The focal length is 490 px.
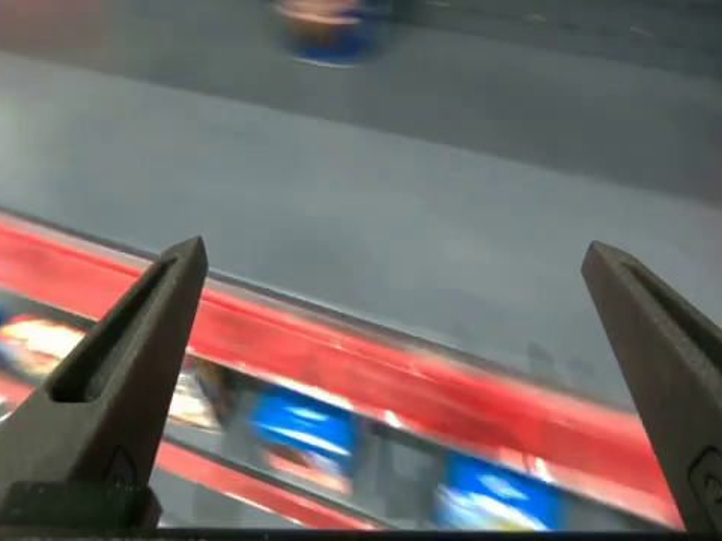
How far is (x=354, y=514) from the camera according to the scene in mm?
543

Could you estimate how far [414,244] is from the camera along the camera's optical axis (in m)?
0.29

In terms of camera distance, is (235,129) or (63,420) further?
(235,129)

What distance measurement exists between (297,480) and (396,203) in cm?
38.2

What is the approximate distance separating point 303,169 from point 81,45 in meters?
0.25

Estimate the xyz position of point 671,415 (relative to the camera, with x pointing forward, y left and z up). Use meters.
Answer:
(0.089, -0.056, -0.026)

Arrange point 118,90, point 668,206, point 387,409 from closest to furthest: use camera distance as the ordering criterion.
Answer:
point 387,409
point 668,206
point 118,90

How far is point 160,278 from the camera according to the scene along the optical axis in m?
0.11

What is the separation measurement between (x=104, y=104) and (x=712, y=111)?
452 millimetres

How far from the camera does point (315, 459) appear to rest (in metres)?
0.49

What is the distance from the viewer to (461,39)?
0.42m

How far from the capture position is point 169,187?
0.31 meters

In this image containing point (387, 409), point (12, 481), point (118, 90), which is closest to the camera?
point (12, 481)

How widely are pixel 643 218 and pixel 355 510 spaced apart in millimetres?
424

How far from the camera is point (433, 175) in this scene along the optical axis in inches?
12.79

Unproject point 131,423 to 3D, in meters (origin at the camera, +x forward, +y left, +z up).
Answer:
(0.083, 0.038, -0.026)

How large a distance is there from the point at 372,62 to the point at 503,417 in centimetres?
30.2

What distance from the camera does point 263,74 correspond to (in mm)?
395

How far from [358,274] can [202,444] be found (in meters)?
0.42

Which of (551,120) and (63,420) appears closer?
(63,420)

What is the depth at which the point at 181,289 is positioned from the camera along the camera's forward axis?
10.7 cm

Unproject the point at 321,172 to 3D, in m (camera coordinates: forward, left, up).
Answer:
(0.326, 0.026, 0.065)

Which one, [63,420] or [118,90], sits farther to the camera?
[118,90]
